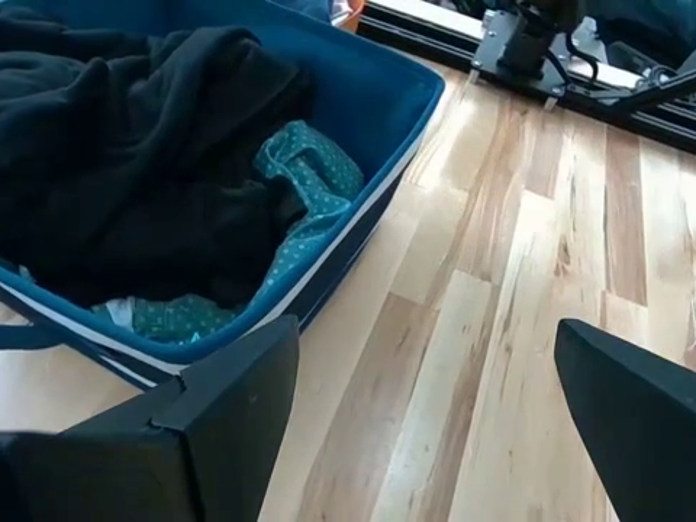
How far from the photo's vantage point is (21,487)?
0.124ft

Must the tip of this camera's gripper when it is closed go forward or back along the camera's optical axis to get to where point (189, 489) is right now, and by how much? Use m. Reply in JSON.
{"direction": "back", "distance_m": 0.047}

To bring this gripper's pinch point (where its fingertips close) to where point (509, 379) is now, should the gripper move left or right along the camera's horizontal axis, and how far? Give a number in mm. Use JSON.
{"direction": "right", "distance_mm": 103}

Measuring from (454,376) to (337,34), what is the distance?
0.923 ft

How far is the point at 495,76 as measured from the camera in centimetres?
60.9

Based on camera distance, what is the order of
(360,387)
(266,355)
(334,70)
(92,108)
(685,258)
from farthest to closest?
(685,258), (334,70), (360,387), (92,108), (266,355)

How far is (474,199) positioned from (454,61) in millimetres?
269

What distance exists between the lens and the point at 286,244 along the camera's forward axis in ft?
1.013

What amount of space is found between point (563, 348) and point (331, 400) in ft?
0.785

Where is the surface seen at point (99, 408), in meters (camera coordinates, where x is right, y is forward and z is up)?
(-0.153, 0.300, -0.091)

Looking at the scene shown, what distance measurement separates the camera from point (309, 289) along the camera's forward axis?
26.9cm

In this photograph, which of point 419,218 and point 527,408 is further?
point 419,218

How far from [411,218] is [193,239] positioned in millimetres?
215

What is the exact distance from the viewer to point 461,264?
1.347 feet

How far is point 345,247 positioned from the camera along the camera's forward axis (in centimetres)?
29.7

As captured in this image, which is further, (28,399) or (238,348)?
(28,399)

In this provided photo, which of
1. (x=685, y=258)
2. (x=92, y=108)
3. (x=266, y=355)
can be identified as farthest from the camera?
(x=685, y=258)

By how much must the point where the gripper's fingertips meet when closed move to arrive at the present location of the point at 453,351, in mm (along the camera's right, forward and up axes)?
(62, 245, -49)

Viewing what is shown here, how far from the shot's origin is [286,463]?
0.289m

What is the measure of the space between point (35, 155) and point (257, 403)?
23.8cm

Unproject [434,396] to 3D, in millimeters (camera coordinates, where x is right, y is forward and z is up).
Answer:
(62, 329, -96)

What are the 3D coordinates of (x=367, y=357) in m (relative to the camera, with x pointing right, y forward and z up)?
(0.015, 0.342, -0.070)

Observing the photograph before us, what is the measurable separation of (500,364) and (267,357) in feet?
0.990

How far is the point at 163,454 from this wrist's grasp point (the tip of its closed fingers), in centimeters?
6.6

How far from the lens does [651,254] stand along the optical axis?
451 millimetres

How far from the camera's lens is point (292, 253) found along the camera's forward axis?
30.3 cm

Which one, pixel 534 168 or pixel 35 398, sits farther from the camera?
pixel 534 168
